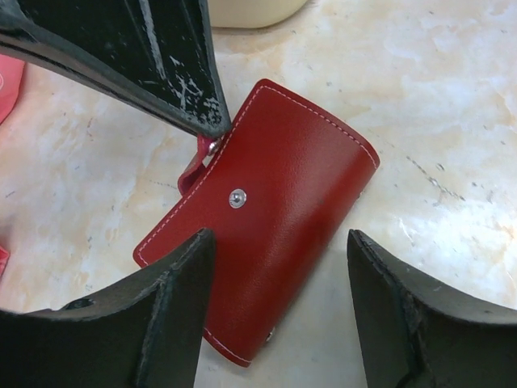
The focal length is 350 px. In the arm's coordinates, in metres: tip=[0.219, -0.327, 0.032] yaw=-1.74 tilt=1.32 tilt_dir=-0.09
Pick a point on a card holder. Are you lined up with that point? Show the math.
Card holder: at (273, 193)
Going straight down, the gripper lands at: (280, 239)
Error right in the image ≈ 0.000 m
Error up in the image ≈ 0.017 m
Image right, in the arm's axes = (cos(yaw), sin(yaw)) = (cos(-1.74), sin(-1.74)) = (-0.168, -0.986)
Image up, in the arm's axes = (-sin(yaw), cos(yaw)) = (0.986, -0.168)
Move = error right × image right + error up × image up = 0.000 × (-0.168, -0.986) + 0.017 × (0.986, -0.168) = (0.017, -0.003) m
Target = tip + move = (0.219, -0.327) + (0.017, -0.003) = (0.236, -0.330) m
Length of the move = √(0.017² + (-0.003)²) = 0.017 m
Lined up (within 0.02 m)? 0.017 < 0.02, so yes
